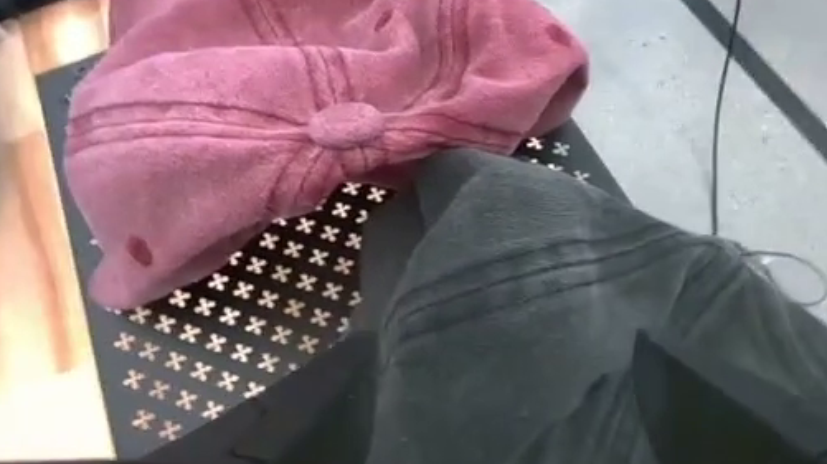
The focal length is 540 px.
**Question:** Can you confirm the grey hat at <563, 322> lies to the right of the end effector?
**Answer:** yes

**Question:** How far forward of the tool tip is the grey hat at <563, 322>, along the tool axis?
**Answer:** 0.027 metres

